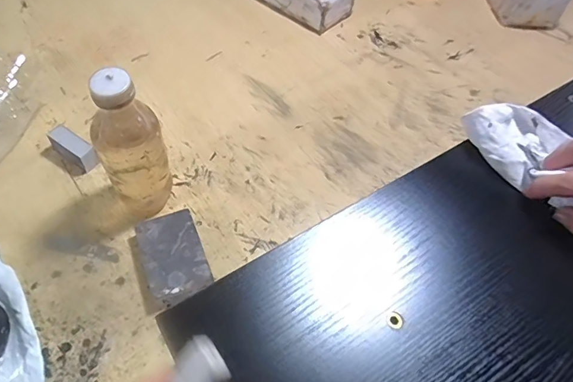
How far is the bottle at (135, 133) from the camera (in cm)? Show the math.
Edges: (95, 72), (163, 207)
Real size ≈ 16.8 cm
Size in the image = √((163 - 95)² + (207 - 72)²) = 151 px
Focal length ≈ 420 px
Depth = focal length × real size / size in the image = 420 × 16.8 / 151 = 46.7 cm
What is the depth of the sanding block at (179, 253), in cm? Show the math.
Edges: (155, 217), (183, 300)
Real size ≈ 10.1 cm
Size in the image = √((183 - 155)² + (300 - 217)²) = 88 px
Depth = focal length × real size / size in the image = 420 × 10.1 / 88 = 48.2 cm
